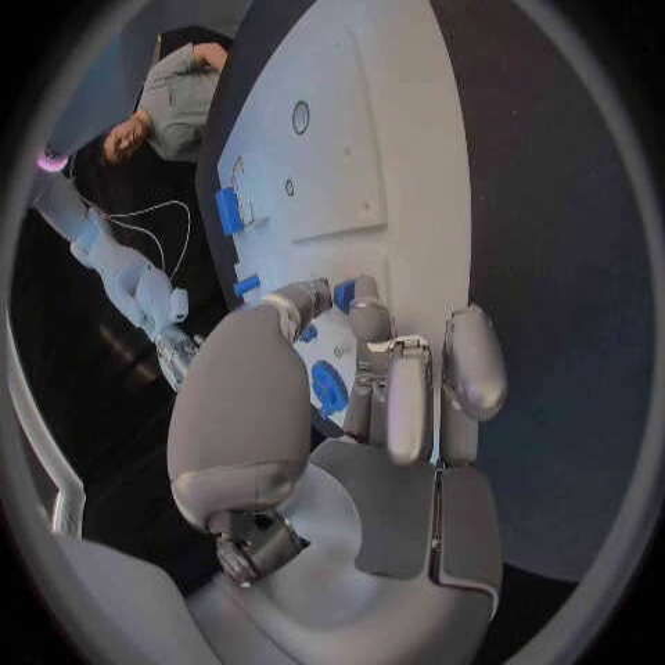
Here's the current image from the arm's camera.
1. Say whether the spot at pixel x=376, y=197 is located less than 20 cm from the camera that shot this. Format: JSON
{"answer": true}
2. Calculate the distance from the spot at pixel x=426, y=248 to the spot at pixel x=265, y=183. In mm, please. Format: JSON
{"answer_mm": 176}
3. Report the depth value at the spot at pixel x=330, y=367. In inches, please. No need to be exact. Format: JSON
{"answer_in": 9}
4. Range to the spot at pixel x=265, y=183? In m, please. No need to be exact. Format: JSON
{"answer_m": 0.17}
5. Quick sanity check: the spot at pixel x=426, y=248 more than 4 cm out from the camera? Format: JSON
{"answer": true}
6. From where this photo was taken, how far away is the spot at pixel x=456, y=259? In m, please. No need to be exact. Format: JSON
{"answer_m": 0.09}
